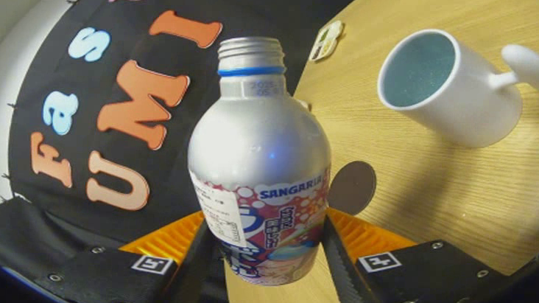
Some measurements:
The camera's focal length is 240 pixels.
Tell me the width of the bottle in the real world. 58 mm
